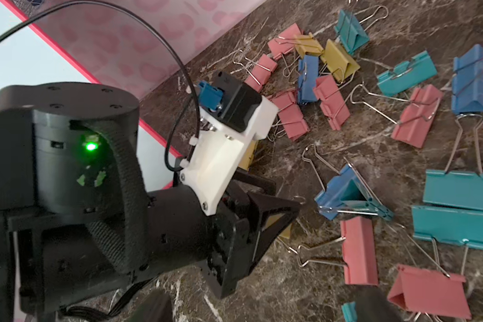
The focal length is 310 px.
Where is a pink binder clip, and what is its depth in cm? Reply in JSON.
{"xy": [327, 92], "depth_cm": 31.9}
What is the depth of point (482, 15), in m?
0.29
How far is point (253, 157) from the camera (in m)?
0.41
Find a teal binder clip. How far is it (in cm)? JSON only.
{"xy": [413, 71], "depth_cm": 29.5}
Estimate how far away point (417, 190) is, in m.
0.27
